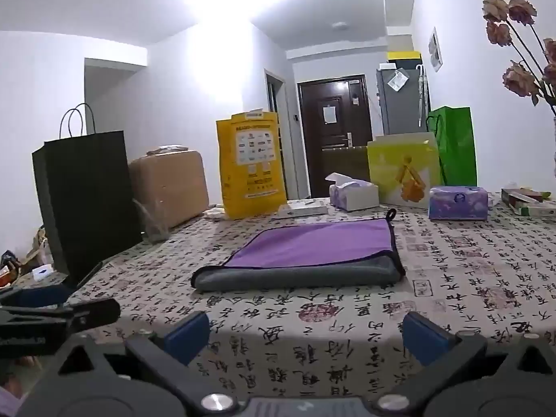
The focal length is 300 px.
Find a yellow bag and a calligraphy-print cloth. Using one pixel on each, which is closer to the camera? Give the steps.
Yellow bag: pixel (253, 188), depth ~ 84.6 cm
Calligraphy-print cloth: pixel (508, 275), depth ~ 33.2 cm
Depths: 33.2 < 84.6
Closer to the camera: calligraphy-print cloth
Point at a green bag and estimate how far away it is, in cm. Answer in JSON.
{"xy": [450, 124], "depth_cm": 68.1}
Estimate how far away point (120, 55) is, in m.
2.559
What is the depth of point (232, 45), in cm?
273.3
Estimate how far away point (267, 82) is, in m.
3.614
